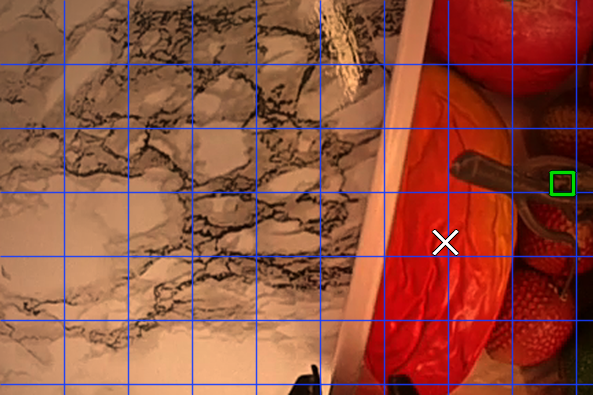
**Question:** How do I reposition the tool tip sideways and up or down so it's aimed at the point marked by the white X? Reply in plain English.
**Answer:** I'd say 0.025 m to the right and 0.013 m up.

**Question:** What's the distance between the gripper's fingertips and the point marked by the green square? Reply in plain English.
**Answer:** Roughly 0.087 m.

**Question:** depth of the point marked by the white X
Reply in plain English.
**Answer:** I'd say 0.124 m.

